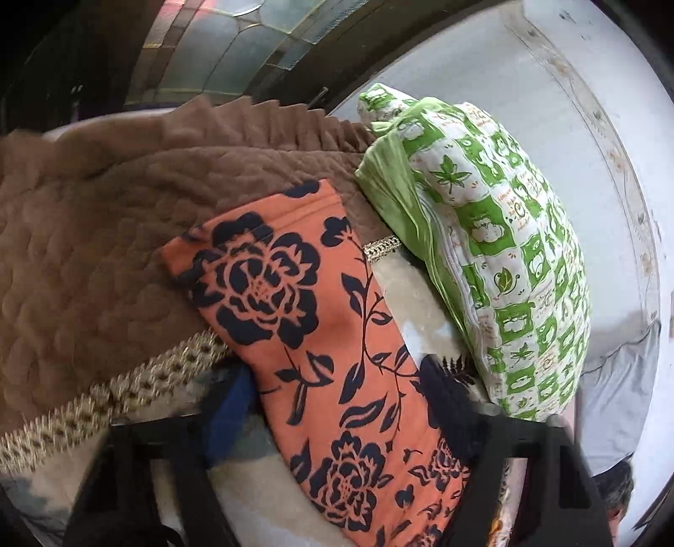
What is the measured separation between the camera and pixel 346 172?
0.21m

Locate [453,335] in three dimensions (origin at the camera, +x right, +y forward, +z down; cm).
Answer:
(13.3, 27.1, 5.3)

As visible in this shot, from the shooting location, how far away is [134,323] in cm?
7.7

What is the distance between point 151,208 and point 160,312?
1.91 inches

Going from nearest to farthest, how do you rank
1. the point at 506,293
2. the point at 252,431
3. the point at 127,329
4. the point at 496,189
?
the point at 127,329, the point at 252,431, the point at 496,189, the point at 506,293

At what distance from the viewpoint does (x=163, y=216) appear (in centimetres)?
9.6

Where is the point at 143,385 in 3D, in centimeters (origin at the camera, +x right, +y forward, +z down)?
(-7.3, 7.3, 3.6)

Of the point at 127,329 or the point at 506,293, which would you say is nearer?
the point at 127,329

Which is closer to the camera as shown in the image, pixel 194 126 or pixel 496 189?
pixel 194 126

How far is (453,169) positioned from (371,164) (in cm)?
7.3

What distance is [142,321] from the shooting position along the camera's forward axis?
8.0 cm

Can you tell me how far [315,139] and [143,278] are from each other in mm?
177

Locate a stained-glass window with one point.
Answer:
[236,46]

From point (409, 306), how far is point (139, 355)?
0.21m

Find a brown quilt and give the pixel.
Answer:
[84, 253]

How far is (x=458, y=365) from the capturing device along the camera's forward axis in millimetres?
267

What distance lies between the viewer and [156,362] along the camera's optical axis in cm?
8.0

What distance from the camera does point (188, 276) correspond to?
0.10 m

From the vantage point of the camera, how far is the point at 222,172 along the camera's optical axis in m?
0.12
